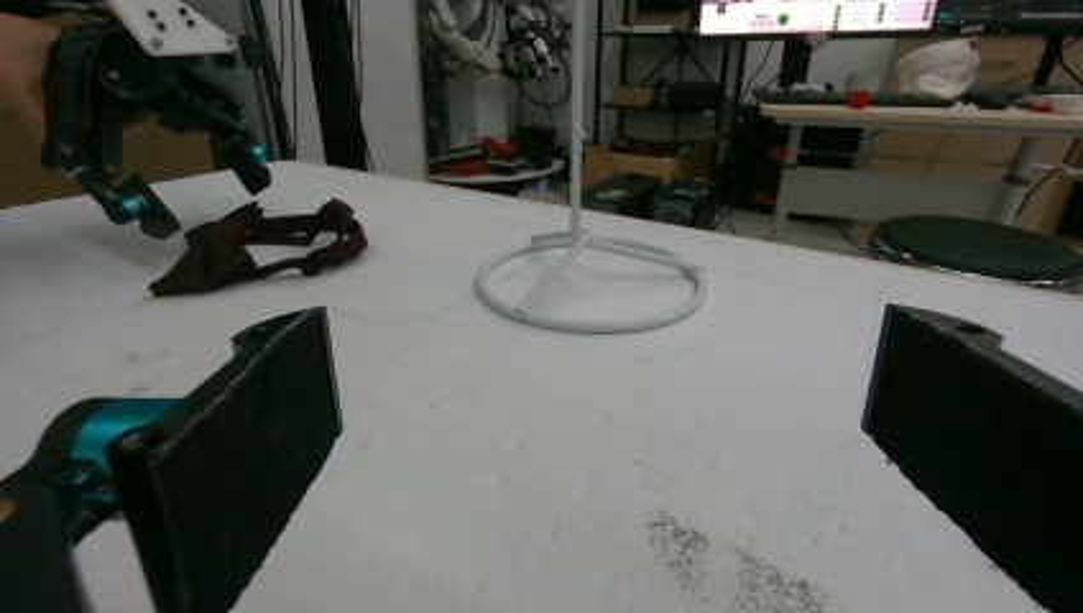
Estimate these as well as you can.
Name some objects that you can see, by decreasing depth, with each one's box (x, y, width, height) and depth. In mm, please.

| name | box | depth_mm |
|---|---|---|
| black metal shelf | [593, 0, 153, 143] | 3218 |
| cardboard box | [610, 87, 46, 20] | 3186 |
| cardboard box | [582, 133, 138, 56] | 2697 |
| white desk | [761, 105, 322, 133] | 1713 |
| black keyboard | [754, 89, 201, 18] | 1438 |
| dark green round stool | [868, 215, 215, 76] | 994 |
| dark brown fabric strap | [151, 199, 217, 97] | 333 |
| white desk | [0, 163, 1083, 450] | 198 |

